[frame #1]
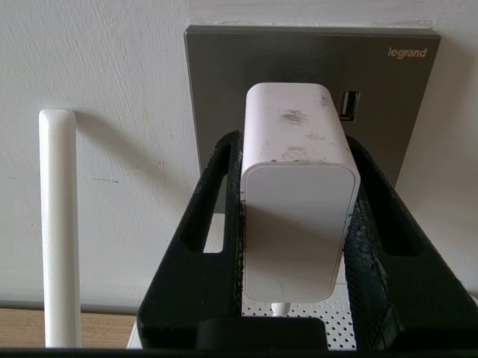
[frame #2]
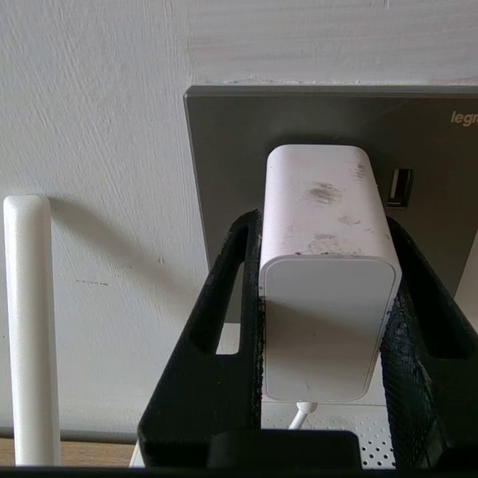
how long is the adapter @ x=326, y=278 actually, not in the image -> 2.8 inches, roughly.
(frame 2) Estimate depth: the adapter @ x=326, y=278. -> Roughly 3.6 inches from the viewpoint.
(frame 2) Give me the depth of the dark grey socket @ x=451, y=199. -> Close to 5.1 inches.
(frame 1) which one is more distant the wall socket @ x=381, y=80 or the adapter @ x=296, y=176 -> The wall socket is further away.
